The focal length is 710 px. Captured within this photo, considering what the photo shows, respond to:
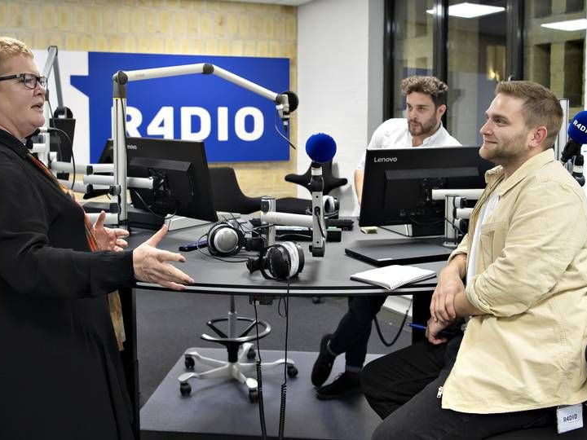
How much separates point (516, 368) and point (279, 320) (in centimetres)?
329

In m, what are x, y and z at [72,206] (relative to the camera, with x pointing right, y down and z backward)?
(-0.55, -0.03, -1.78)

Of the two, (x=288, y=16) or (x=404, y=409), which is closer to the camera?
(x=404, y=409)

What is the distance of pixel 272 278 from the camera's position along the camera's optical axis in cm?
225

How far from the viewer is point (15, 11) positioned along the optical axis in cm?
538

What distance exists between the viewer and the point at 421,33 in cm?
541

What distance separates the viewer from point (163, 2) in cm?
585

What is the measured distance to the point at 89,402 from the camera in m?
1.78

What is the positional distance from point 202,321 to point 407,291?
299 centimetres

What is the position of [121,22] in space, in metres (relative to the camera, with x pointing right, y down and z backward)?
(-1.39, -1.59, -5.74)

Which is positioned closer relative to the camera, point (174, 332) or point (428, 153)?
point (428, 153)

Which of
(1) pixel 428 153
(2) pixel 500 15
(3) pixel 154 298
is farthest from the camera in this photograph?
(3) pixel 154 298

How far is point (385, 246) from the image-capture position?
2772mm

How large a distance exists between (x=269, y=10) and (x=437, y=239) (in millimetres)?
3823

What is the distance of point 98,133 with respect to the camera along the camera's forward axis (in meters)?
5.78

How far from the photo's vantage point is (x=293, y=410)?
332 centimetres

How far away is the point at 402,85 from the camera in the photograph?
3917mm

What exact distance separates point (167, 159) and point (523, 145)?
1539mm

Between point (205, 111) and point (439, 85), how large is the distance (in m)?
2.79

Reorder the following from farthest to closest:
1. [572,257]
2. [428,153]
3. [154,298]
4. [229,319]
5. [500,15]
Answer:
1. [154,298]
2. [500,15]
3. [229,319]
4. [428,153]
5. [572,257]

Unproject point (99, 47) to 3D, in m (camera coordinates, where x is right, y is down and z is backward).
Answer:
(-1.55, -1.38, -5.71)

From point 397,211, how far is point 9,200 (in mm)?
1657

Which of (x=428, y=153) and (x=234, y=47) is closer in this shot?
(x=428, y=153)
